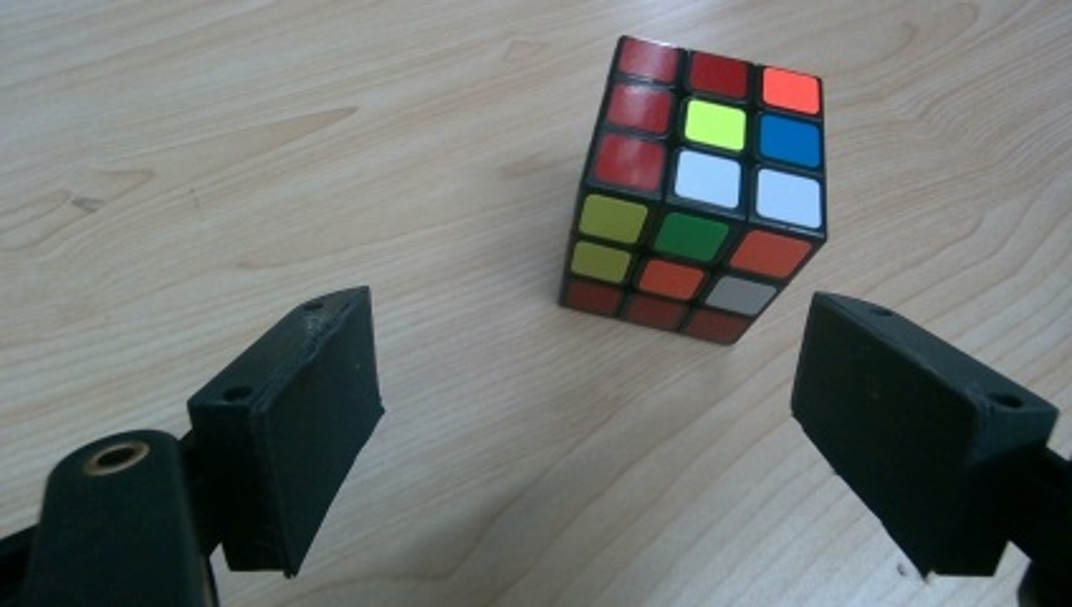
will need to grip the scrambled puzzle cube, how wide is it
About 5.4 cm
